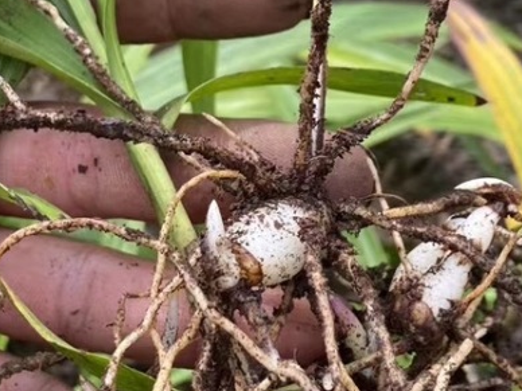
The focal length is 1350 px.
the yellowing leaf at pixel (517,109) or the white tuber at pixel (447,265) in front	white tuber
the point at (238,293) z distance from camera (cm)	27.7
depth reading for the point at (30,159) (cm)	33.6
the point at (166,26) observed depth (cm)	35.0
